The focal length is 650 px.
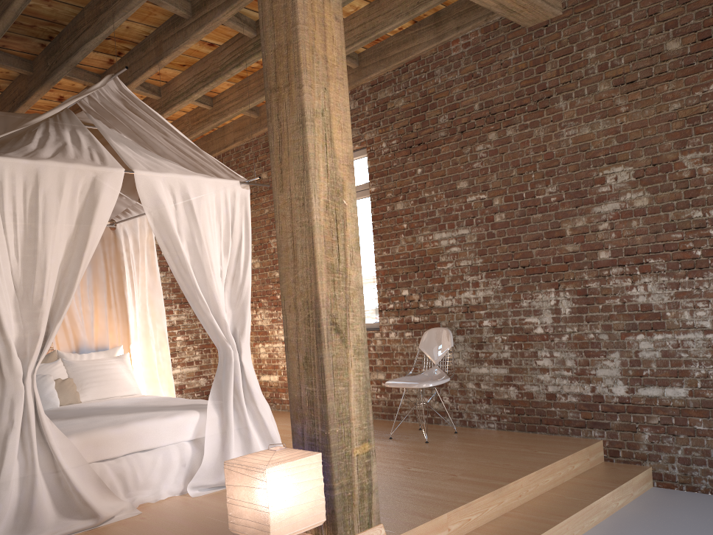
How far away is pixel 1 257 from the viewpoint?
365 cm

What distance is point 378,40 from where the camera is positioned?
616 centimetres

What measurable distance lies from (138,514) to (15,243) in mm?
1706

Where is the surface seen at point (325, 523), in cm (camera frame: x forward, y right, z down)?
(293, -14, 118)

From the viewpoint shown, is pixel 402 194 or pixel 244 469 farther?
pixel 402 194

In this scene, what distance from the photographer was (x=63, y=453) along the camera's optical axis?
377cm

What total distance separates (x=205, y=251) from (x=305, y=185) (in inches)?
67.6

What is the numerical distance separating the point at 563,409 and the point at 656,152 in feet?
6.52

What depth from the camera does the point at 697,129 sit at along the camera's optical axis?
4231mm

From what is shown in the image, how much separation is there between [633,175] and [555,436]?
2035 mm

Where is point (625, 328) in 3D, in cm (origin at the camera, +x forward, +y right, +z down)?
(456, 193, 43)

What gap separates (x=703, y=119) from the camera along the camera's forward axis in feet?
13.8

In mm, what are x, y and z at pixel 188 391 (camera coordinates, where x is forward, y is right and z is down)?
(8170, -2097, 1561)

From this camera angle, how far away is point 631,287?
14.9 ft

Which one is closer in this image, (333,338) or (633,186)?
(333,338)

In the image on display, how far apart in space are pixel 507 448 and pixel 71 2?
4.58 m

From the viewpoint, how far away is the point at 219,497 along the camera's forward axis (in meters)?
4.04

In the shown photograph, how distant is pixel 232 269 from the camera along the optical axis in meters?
4.69

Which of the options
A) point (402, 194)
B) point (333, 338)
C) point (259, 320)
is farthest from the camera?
point (259, 320)

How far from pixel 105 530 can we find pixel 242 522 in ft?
4.13

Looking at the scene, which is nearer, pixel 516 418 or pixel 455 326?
pixel 516 418

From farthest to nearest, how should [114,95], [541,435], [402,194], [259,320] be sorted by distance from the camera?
1. [259,320]
2. [402,194]
3. [541,435]
4. [114,95]

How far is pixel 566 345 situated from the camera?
4889 millimetres
